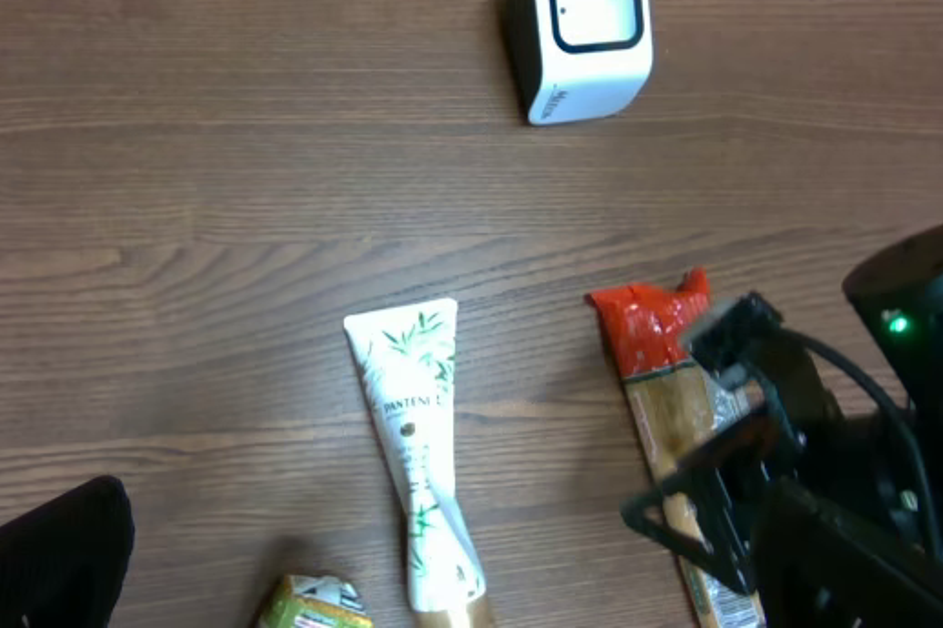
**Question:** fingertips—the green packet distance?
Options: 6.8 in | 18.3 in | 11.1 in
**Answer:** 11.1 in

**Question:** What up/down adjustment of the end effector, in its own frame, centers it on the white barcode scanner?
Options: down 2.9 in | up 2.9 in
**Answer:** up 2.9 in

**Question:** What's the remaining forward stroke to the white barcode scanner?
Options: 2.2 in | 8.0 in | 4.2 in | 15.3 in
**Answer:** 15.3 in

**Question:** The white barcode scanner sideways from the fingers: how far?
Options: right 4.0 in | left 4.0 in
**Answer:** right 4.0 in

